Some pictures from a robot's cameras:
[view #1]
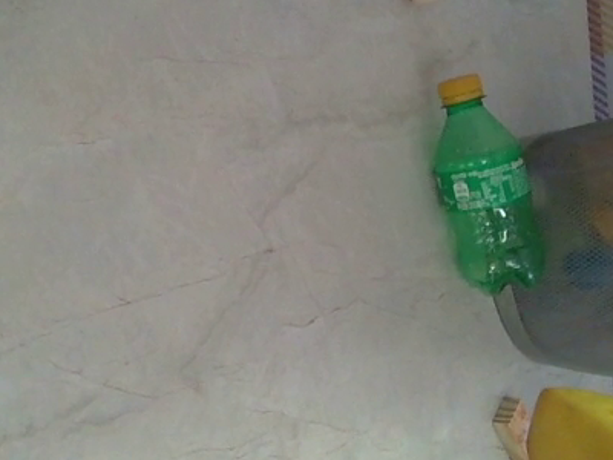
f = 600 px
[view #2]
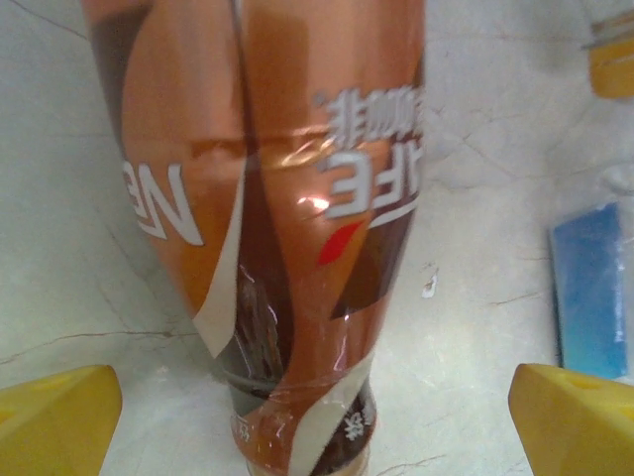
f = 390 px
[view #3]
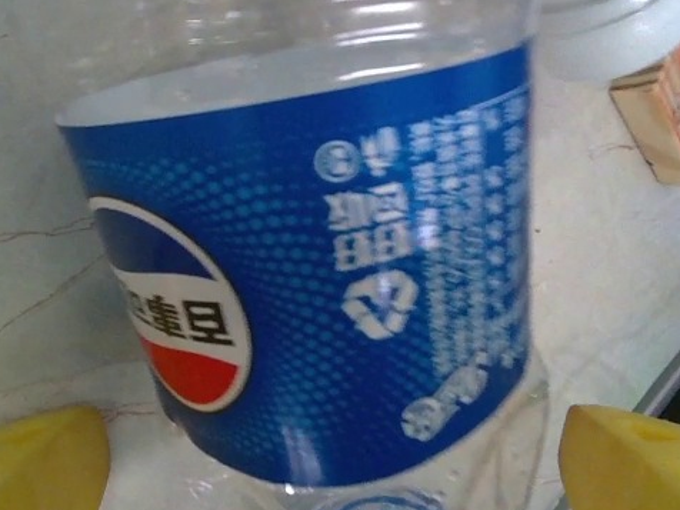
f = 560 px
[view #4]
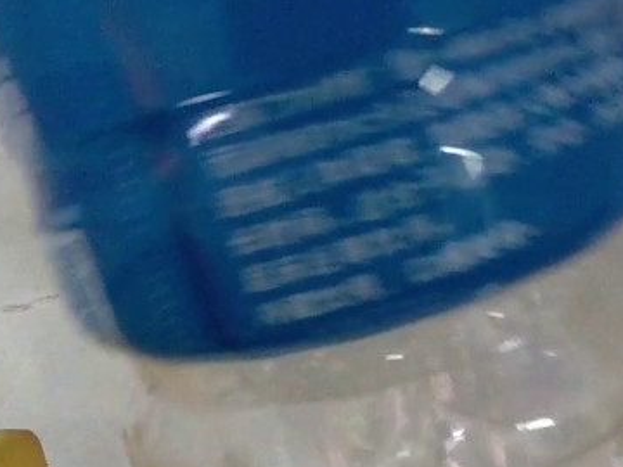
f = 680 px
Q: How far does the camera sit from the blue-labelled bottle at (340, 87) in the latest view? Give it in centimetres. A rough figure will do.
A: Maybe 10 cm.
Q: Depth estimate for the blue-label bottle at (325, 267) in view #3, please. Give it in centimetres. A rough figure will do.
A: Somewhere near 5 cm.
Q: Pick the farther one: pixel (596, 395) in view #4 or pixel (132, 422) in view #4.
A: Farther: pixel (132, 422) in view #4
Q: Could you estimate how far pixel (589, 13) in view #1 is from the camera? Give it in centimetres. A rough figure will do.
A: 77 cm, roughly.
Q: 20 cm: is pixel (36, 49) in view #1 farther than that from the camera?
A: Yes
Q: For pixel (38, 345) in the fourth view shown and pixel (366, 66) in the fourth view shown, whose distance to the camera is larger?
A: Pixel (38, 345) in the fourth view shown, I'd say.
